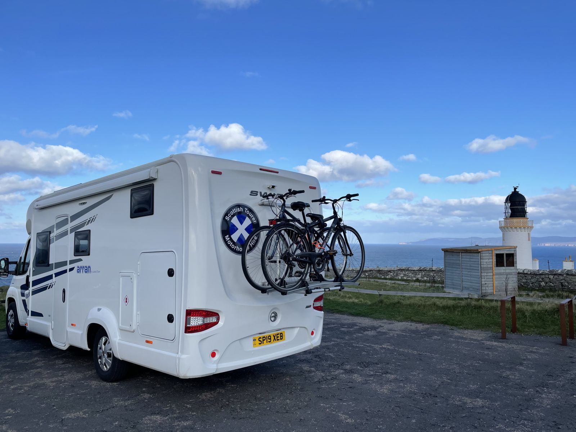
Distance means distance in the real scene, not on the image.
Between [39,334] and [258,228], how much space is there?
6.45 metres

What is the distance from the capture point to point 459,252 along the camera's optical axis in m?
16.8

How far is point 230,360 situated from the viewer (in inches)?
189

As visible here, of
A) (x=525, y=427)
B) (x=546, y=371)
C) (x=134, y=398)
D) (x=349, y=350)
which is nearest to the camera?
(x=525, y=427)

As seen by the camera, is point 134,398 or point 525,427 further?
point 134,398

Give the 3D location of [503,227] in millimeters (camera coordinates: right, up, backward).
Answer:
(18002, -949, -36438)

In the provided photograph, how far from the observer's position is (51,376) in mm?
6039

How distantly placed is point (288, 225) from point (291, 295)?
1.00m

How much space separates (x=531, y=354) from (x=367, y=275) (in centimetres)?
2035

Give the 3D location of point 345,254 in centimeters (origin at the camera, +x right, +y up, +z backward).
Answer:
(78, -52, -591)

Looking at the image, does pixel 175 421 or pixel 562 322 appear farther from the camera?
pixel 562 322

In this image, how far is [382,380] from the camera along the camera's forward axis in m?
5.75

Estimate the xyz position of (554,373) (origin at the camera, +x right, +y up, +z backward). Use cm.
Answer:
(369, -218, -603)

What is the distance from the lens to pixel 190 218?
4578mm

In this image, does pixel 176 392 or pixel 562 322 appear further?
pixel 562 322

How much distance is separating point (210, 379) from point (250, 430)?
1811mm

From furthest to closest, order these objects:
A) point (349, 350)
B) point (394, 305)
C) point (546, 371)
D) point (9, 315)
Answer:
point (394, 305) → point (9, 315) → point (349, 350) → point (546, 371)

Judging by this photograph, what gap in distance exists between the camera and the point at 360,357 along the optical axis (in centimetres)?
698

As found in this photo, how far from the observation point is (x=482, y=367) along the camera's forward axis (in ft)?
20.8

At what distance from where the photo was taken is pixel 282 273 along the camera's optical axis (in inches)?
210

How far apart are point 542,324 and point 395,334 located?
11.0 feet

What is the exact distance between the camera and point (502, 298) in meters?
8.35

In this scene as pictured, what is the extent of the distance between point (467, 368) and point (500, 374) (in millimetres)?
455
